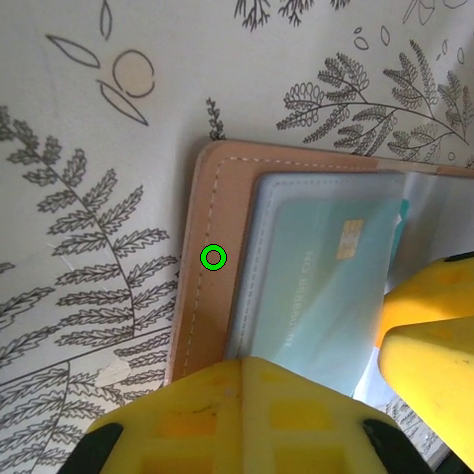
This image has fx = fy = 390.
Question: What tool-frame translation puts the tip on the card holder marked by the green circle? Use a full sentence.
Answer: The TCP reaches the card holder marked by the green circle after a tool-frame translation of 6mm to the left, 33mm up and 1mm forward.

